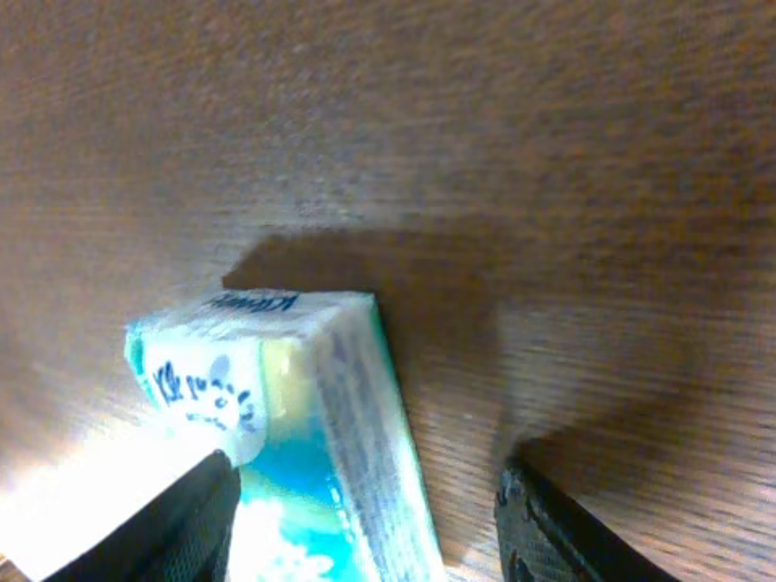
Question: Up or down relative to the camera picture to get the arm pointing at the Kleenex tissue pack?
(A) down
(B) up
Answer: (B) up

Question: How far sideways must you move the gripper to be aligned with the Kleenex tissue pack?
Answer: 1.6 centimeters to the left

